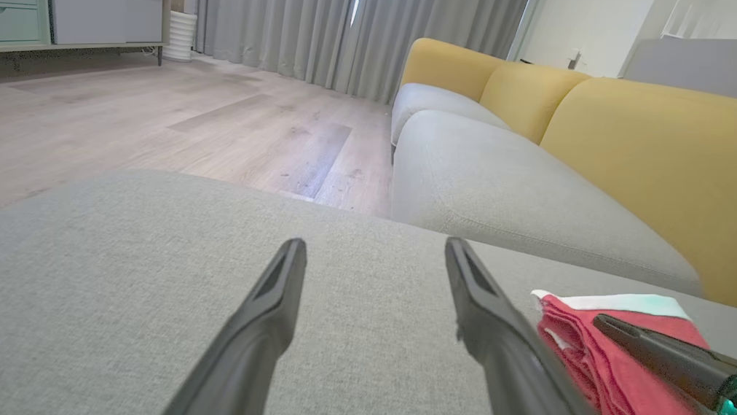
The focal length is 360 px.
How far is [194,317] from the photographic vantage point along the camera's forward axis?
220mm

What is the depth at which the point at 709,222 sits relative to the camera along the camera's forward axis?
28.02 inches

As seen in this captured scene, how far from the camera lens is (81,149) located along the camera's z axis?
1183 millimetres

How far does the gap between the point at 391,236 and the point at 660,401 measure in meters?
0.257

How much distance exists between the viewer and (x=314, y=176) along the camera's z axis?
4.841ft

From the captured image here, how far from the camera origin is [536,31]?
2814 mm

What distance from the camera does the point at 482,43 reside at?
11.059 feet

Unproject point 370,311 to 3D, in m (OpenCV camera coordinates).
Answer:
(0.001, 0.077, 0.260)

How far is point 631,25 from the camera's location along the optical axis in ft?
5.389

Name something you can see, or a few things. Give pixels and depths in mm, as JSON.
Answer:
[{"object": "sofa", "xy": [671, 154], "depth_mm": 871}, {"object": "garment", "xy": [643, 409], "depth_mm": 186}]

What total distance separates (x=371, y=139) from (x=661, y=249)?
172.7 centimetres

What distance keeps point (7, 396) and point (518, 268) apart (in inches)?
16.14

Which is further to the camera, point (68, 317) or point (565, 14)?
point (565, 14)

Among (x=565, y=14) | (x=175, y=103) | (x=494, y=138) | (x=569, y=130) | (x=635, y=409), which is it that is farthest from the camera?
(x=565, y=14)

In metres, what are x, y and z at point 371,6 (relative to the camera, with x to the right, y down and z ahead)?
(0.025, -1.854, 3.325)

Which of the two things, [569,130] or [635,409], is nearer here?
[635,409]

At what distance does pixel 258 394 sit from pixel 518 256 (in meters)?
0.419

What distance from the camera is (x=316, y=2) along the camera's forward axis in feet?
10.966
